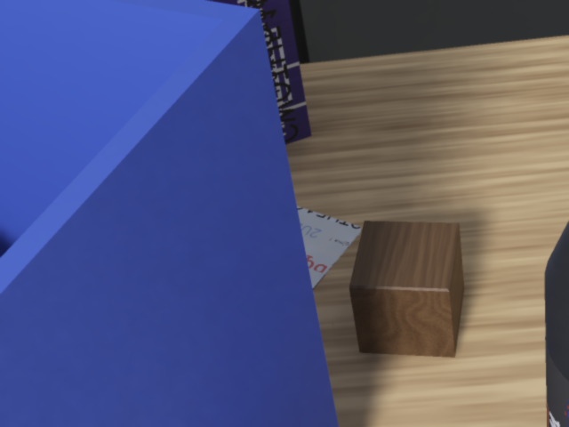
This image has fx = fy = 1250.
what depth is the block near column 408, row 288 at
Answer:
Approximately 50.7 cm.
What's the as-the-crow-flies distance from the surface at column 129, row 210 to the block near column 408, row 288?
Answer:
About 21.9 cm apart.
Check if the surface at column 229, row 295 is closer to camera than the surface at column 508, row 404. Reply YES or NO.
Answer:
YES
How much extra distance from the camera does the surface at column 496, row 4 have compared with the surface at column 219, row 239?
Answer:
Close to 176.7 cm.
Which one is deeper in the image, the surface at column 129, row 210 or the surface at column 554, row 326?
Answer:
The surface at column 554, row 326 is further away.
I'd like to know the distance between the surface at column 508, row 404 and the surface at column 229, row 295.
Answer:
approx 18.6 cm
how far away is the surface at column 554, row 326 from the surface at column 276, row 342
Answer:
Somewhere around 9.0 cm.
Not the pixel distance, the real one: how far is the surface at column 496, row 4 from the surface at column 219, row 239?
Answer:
Somewhere around 184.3 cm.
